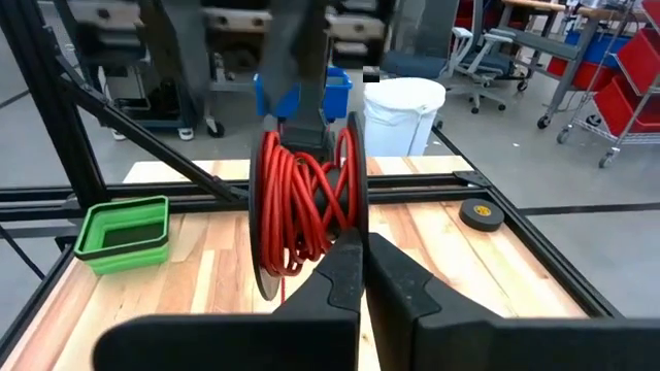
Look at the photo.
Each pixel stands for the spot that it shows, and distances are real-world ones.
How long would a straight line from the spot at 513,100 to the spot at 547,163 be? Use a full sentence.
The spot at 513,100 and the spot at 547,163 sit about 4.8 ft from each other.
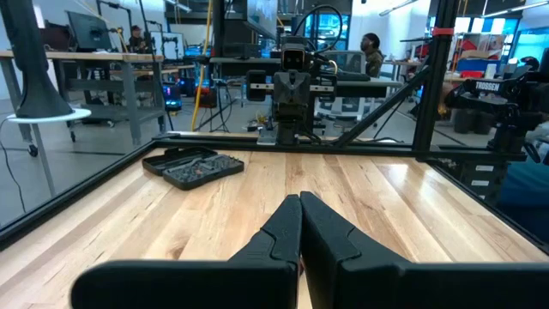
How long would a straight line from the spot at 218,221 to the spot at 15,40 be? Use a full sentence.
The spot at 218,221 and the spot at 15,40 sit about 6.2 ft from each other.
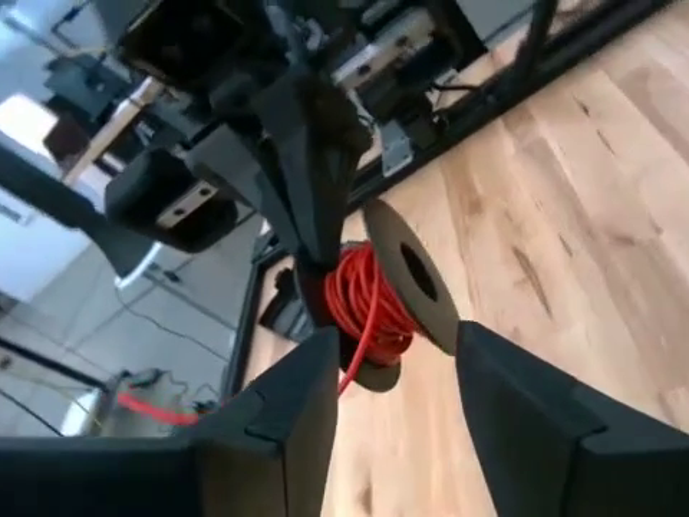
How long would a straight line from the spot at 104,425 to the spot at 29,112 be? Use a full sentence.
The spot at 104,425 and the spot at 29,112 sit about 8.2 ft from each other.
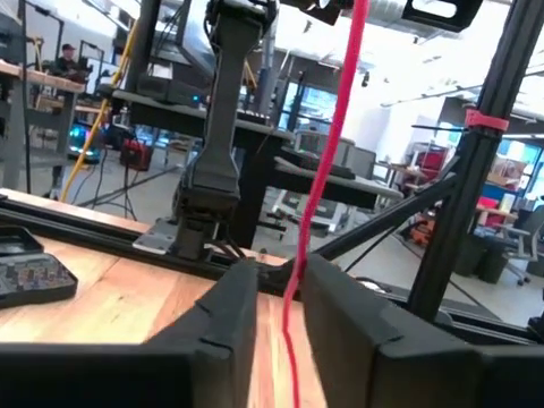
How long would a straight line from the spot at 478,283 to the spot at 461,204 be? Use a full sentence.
The spot at 478,283 and the spot at 461,204 sit about 13.8 ft from each other.
